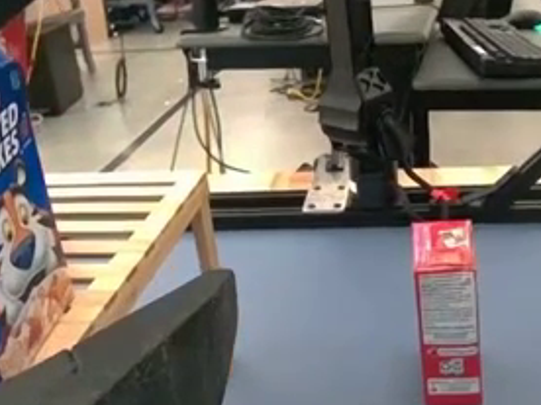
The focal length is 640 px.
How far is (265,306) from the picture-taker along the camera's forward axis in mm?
602

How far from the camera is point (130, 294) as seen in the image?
34.7cm

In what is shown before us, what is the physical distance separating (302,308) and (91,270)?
10.78 inches

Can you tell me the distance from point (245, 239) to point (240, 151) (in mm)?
2646

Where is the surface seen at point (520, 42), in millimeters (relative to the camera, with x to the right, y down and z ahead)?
(475, -306, 1145)

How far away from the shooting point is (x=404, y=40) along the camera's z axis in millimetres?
1081

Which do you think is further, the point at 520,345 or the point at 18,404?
the point at 520,345

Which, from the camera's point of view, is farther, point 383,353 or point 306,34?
point 306,34

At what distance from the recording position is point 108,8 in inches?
226.85

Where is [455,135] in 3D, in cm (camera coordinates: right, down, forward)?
(91.7, -33.0, 303.9)

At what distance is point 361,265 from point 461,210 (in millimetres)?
146

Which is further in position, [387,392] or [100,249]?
[387,392]

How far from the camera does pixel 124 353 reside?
0.254 feet

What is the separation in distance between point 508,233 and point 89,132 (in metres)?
3.696

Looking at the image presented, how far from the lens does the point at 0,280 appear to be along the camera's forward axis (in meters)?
0.263

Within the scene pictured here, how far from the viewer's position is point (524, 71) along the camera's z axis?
101.4 cm

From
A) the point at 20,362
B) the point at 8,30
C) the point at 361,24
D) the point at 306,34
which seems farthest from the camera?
the point at 306,34

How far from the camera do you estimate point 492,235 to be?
670mm

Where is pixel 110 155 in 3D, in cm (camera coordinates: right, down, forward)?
(-86.5, -26.4, 367.5)

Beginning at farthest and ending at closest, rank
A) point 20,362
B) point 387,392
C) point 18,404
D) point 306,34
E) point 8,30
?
point 306,34 > point 387,392 > point 8,30 > point 20,362 > point 18,404

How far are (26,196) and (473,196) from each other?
53.8 cm

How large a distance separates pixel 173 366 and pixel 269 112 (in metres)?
3.886

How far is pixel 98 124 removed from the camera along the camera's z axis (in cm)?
422.8
